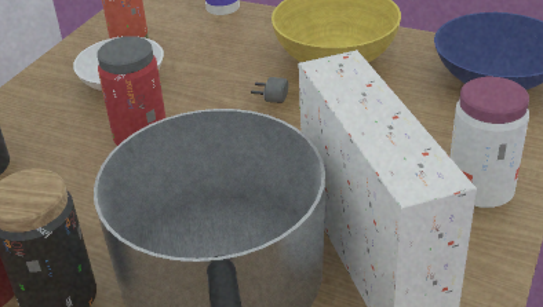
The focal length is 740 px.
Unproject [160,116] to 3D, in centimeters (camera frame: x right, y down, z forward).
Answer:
(-12.8, -4.3, 84.1)

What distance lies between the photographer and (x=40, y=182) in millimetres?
610

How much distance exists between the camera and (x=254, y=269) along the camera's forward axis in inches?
22.67

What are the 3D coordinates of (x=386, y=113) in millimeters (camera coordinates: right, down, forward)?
(95, -33, 617)

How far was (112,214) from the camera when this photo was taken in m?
0.675

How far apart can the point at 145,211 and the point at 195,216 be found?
0.173 feet

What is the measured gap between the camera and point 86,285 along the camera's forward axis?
2.146ft

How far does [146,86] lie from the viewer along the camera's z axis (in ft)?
2.631

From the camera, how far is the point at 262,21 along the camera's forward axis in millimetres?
1086

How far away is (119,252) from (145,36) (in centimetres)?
51.4

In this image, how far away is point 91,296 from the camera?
0.668 meters

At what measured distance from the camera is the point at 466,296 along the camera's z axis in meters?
0.669

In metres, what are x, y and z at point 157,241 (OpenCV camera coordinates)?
(-0.114, 0.088, 0.732)

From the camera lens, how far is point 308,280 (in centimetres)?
63.8
